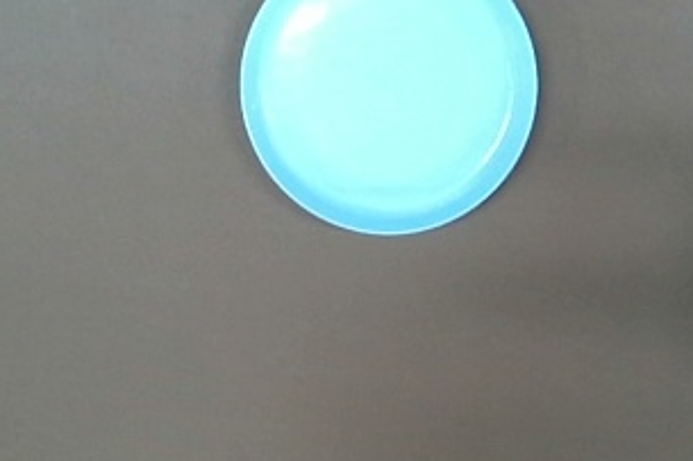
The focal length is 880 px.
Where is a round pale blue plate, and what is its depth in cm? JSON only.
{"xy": [389, 80], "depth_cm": 56.3}
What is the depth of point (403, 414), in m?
0.610
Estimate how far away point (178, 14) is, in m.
0.559
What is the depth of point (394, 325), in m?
0.598
